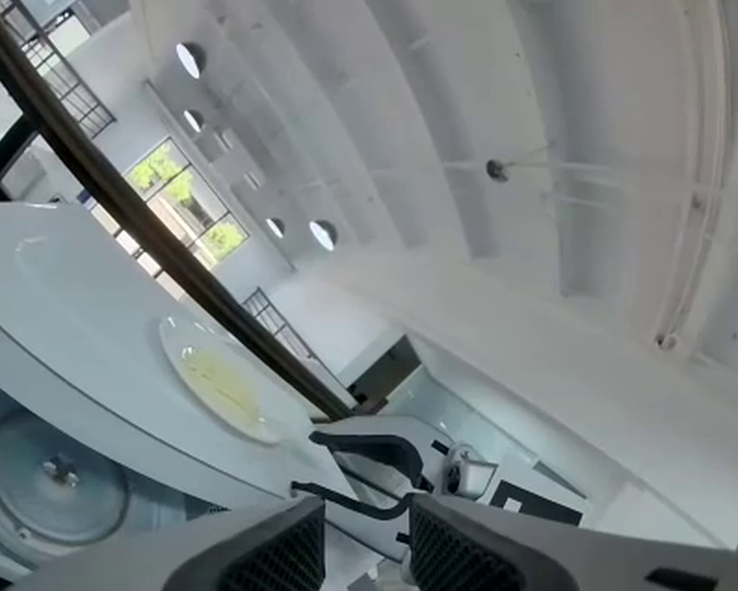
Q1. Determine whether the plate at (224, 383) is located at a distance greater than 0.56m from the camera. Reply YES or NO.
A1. NO.

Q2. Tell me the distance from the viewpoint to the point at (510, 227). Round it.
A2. 3.2m.

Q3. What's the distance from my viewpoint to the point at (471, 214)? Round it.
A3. 3.6m.

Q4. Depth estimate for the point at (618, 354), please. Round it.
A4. 2.3m.

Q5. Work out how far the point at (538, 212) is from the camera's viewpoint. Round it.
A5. 2.8m.

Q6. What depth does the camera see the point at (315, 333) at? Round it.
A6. 5.2m.

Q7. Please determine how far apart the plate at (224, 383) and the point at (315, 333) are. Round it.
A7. 5.1m.

